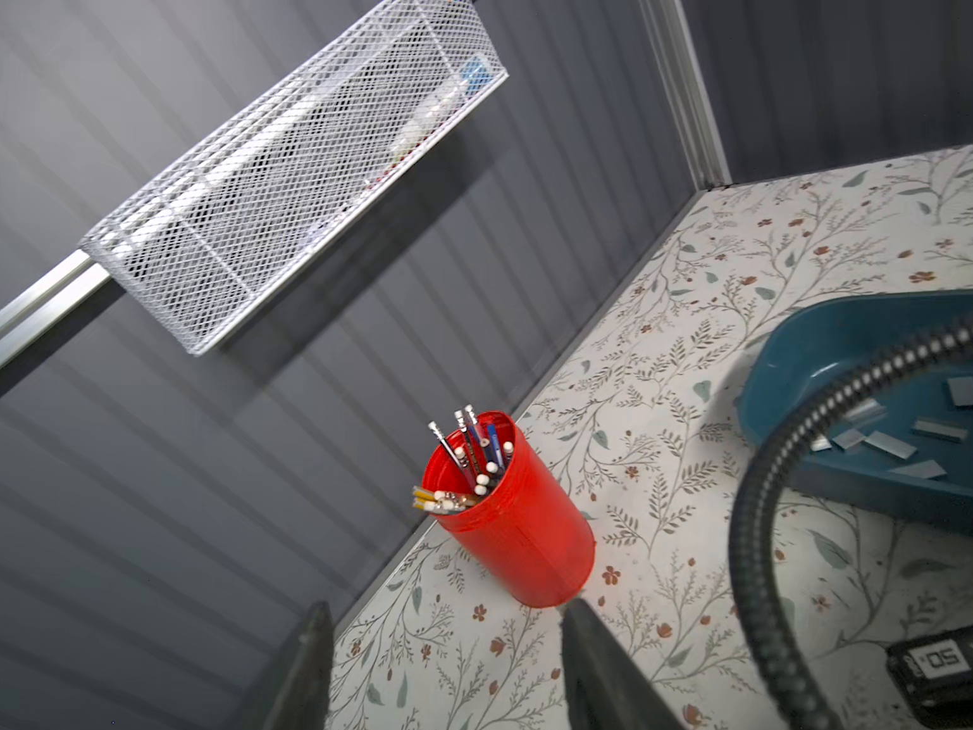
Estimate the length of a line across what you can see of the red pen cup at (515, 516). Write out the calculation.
Actual span ≈ 9.5 cm
Edges: (476, 557), (553, 478)
Span in pixels = √((553 - 476)² + (557 - 478)²) = 110 px
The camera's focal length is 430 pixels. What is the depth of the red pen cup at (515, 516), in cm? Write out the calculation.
Distance = focal length × actual span / span in pixels = 430 × 9.5 / 110 = 37.1 cm
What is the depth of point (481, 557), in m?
0.378
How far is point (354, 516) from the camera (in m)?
0.577
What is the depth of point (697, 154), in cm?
75.3
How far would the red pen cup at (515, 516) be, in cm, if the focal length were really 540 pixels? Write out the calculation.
Distance = focal length × actual span / span in pixels = 540 × 9.5 / 110 = 46.6 cm
